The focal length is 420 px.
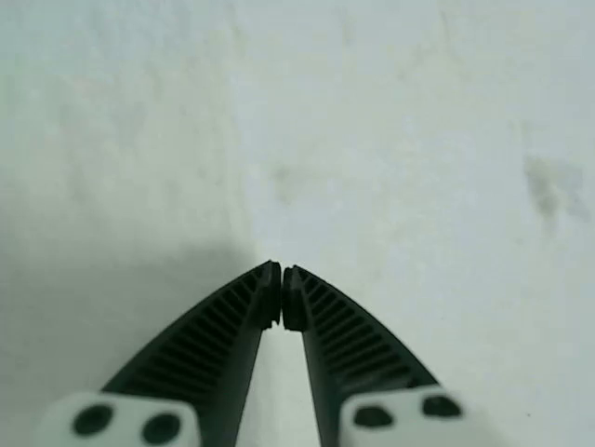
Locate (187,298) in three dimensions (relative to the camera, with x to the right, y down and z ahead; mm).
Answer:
(-40, 25, 140)

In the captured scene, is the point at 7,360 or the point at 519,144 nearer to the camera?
the point at 7,360

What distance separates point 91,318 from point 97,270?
0.015 metres

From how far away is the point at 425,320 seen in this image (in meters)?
0.165

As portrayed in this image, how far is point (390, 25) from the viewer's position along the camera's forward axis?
16.3 centimetres

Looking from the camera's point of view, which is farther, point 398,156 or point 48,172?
point 398,156

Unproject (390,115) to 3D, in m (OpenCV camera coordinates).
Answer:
(0.033, -0.042, 0.161)

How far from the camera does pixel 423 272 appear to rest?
16.8 centimetres

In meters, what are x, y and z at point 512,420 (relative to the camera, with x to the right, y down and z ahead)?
(0.088, 0.084, 0.179)

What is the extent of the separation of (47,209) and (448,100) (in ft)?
0.492

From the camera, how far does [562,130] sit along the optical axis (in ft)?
0.621

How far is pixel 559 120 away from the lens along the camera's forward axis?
0.619ft

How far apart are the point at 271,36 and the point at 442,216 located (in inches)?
3.70

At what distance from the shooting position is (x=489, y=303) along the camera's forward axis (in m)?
0.174

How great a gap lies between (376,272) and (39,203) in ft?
0.376

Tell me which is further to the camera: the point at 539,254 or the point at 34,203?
the point at 539,254

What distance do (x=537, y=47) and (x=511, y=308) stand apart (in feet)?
0.380

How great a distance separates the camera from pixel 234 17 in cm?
14.4

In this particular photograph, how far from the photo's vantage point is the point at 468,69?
0.570 ft

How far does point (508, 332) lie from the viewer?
17.7 cm

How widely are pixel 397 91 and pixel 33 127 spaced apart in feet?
0.410
